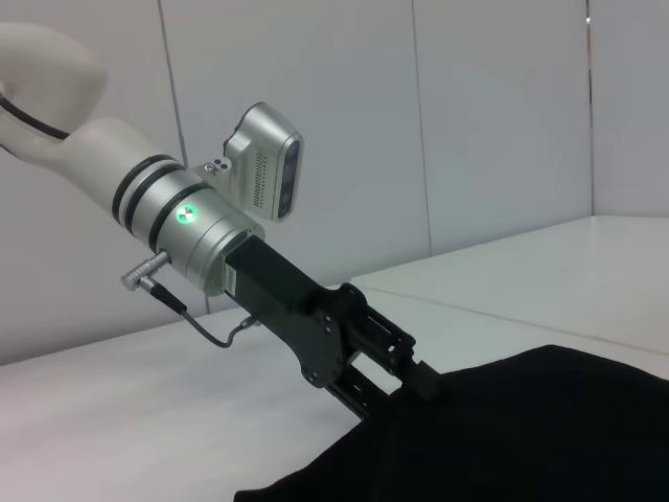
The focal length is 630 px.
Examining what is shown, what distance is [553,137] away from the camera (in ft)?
3.671

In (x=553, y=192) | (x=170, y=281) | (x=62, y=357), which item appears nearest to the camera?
(x=62, y=357)

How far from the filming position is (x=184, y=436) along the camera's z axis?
0.463 metres

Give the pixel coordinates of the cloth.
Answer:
(522, 430)

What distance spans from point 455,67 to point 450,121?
3.28 inches

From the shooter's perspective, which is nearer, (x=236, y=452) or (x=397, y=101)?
(x=236, y=452)

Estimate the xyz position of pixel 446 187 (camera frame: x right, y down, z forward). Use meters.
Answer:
(0.170, -0.105, 1.019)

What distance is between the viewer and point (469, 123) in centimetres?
102.5

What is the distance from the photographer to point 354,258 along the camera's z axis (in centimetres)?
94.3

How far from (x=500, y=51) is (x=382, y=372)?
693 mm

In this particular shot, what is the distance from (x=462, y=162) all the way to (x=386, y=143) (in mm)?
154

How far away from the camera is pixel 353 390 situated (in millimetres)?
391

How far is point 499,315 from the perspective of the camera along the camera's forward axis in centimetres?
66.6

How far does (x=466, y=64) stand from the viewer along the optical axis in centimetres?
100.5

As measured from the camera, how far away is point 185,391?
55.2 centimetres

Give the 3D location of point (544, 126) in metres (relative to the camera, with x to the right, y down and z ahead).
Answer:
(0.352, -0.220, 1.105)

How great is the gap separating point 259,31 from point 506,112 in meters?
0.451

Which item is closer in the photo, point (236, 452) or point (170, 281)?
point (236, 452)
